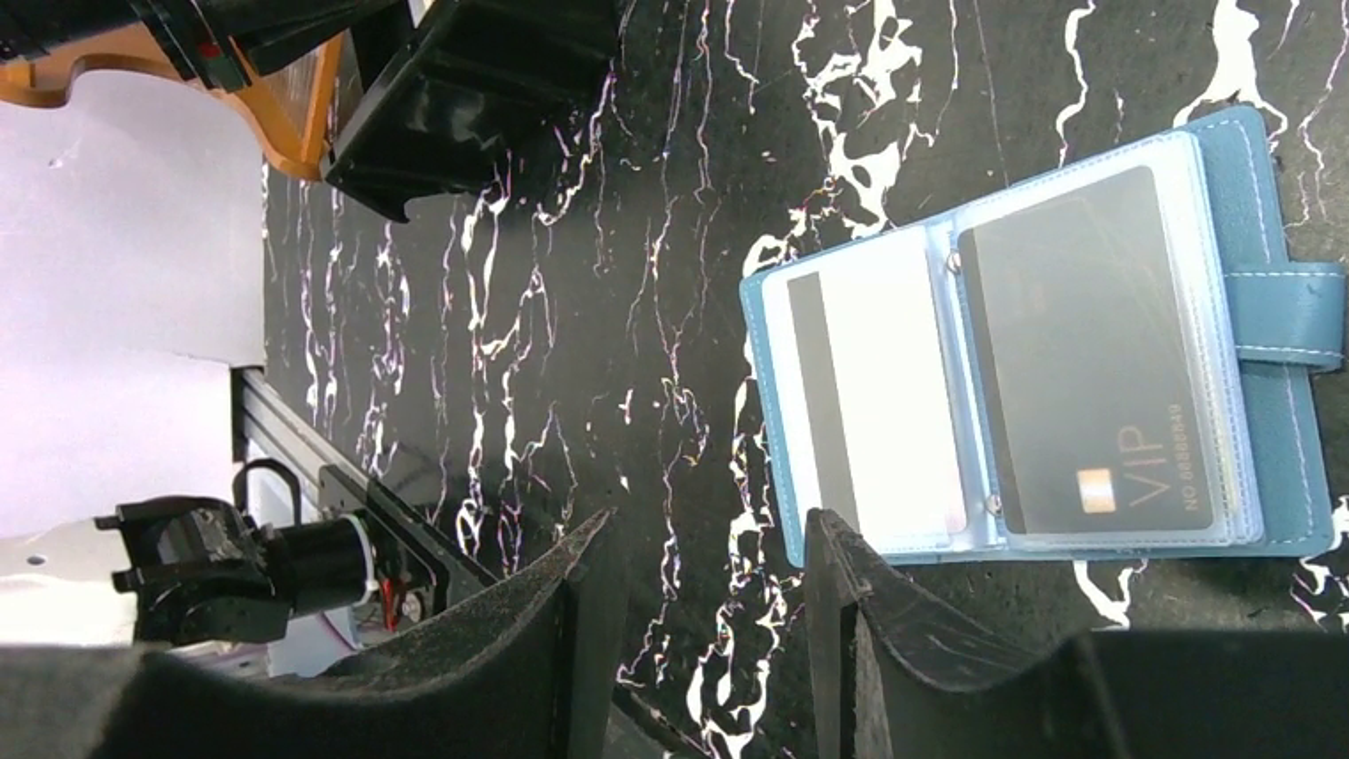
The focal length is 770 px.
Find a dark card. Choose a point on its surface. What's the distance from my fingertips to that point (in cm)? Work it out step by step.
Where the fingertips would meet: at (712, 524), depth ≈ 14.9 cm
Dark card: at (1068, 273), depth ≈ 19.2 cm
Ahead = object depth − fingertip depth = 19.2 − 14.9 = 4.3 cm
Right of the fingertips ≈ 8.7 cm
Down from the fingertips ≈ -5.8 cm
Total distance = √(ahead² + right² + down²) = √(4.3² + 8.7² + (-5.8)²) = 11.3 cm
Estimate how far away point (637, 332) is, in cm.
33.1
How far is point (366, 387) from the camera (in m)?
0.535
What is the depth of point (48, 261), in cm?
60.3
